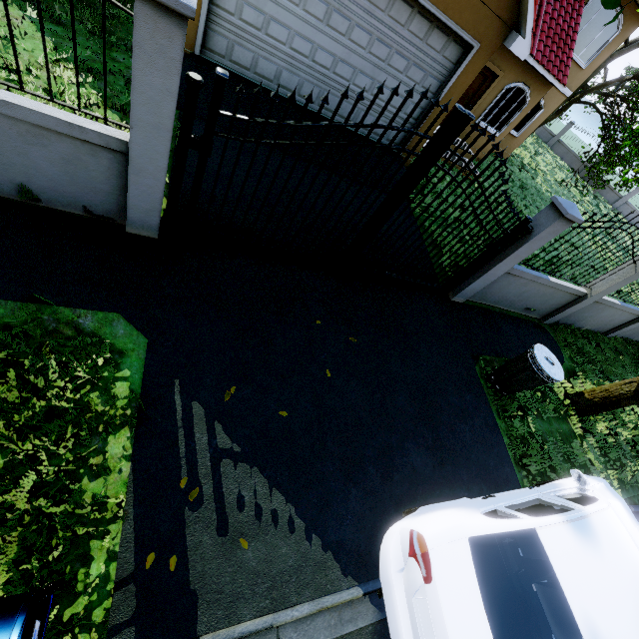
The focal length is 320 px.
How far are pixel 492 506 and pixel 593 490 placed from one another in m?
1.85

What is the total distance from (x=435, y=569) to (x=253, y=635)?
5.28 feet

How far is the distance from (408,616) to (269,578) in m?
1.23

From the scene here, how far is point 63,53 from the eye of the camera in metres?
4.91

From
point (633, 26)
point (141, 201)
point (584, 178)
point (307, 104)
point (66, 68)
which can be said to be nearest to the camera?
point (307, 104)

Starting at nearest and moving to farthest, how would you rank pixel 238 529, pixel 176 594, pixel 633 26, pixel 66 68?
pixel 176 594, pixel 238 529, pixel 66 68, pixel 633 26

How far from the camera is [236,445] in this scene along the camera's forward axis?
10.7 feet

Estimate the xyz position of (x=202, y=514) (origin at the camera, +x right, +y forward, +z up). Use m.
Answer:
(-1.05, 2.87, -1.75)

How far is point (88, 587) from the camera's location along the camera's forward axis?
2.34m

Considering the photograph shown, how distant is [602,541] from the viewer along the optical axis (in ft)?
10.0

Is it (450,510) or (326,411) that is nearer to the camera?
(450,510)

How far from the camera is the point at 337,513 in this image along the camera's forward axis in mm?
3439

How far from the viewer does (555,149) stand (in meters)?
28.0

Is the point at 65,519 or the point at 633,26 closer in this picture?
the point at 65,519

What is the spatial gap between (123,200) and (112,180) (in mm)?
259

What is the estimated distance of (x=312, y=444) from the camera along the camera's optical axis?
12.0 feet

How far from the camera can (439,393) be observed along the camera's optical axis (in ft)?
16.7

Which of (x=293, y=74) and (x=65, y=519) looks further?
(x=293, y=74)

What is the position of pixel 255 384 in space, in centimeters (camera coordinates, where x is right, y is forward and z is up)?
(-74, 369, -76)

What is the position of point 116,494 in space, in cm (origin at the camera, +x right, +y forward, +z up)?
(-169, 266, -146)

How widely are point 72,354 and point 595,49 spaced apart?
19604 mm

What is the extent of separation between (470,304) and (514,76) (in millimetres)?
9457

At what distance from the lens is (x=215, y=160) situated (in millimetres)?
5328
